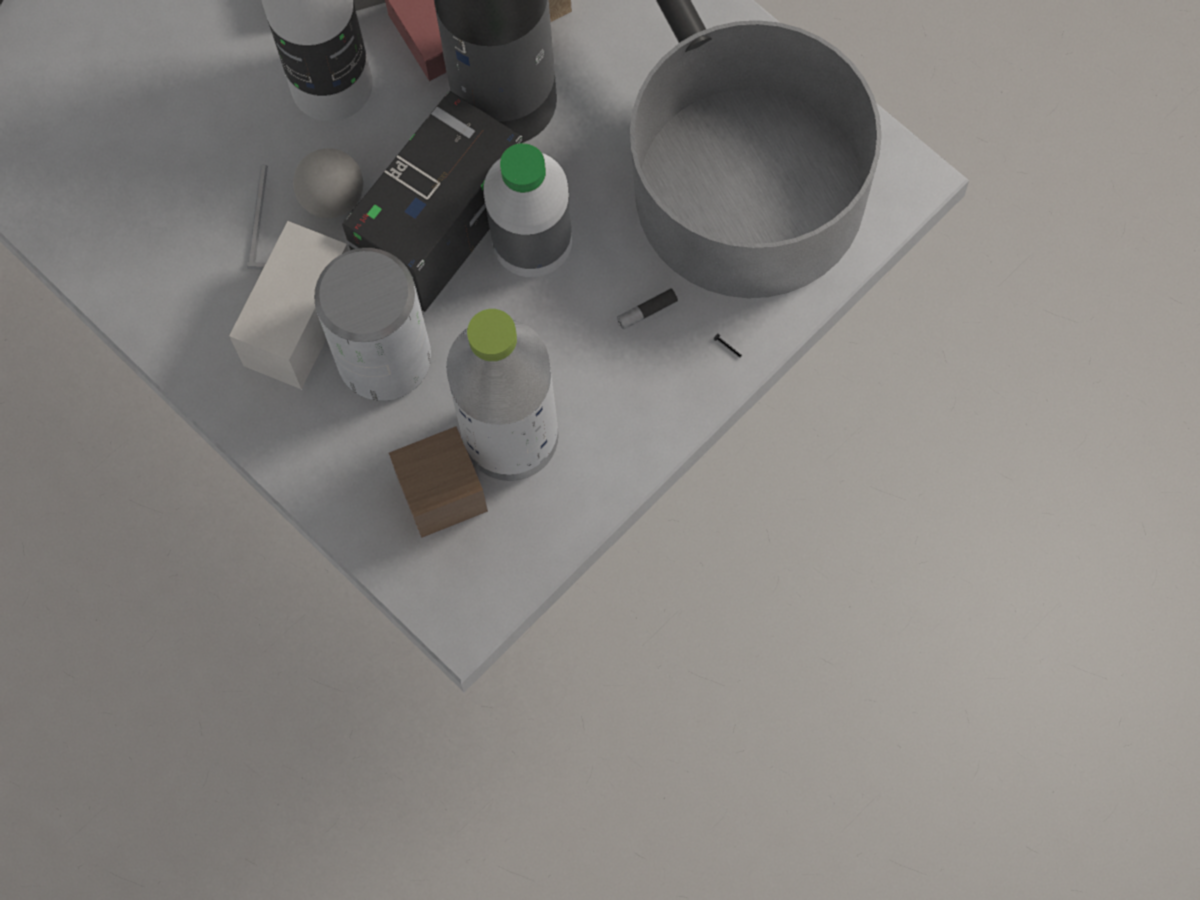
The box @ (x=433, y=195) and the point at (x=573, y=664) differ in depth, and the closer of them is the box @ (x=433, y=195).
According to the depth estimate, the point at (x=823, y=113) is 5.5 ft from the camera.
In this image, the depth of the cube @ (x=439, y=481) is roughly 5.1 ft.
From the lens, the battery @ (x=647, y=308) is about 5.3 ft away.
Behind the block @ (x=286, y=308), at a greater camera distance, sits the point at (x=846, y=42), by 3.3 ft.
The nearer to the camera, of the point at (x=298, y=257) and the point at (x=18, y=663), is the point at (x=298, y=257).
